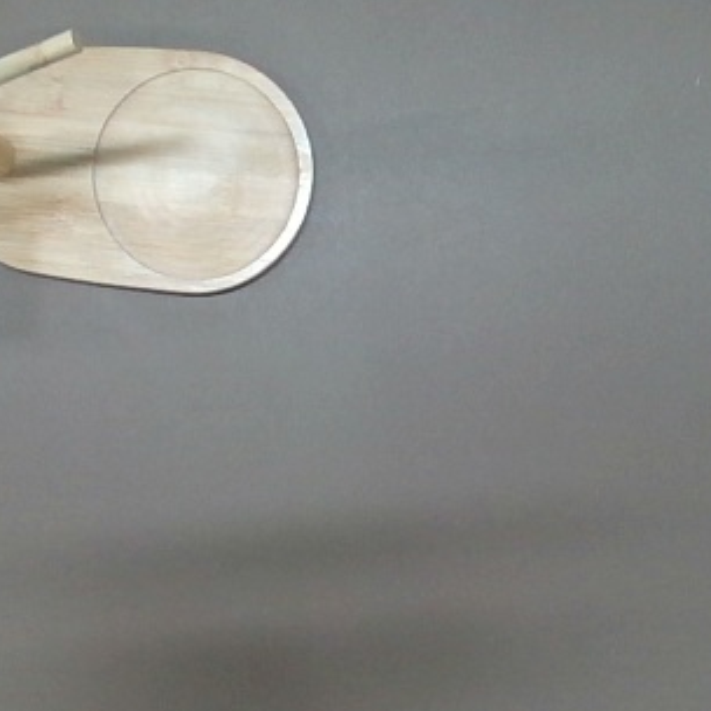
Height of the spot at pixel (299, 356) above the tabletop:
0 millimeters.
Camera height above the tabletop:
540 millimeters.
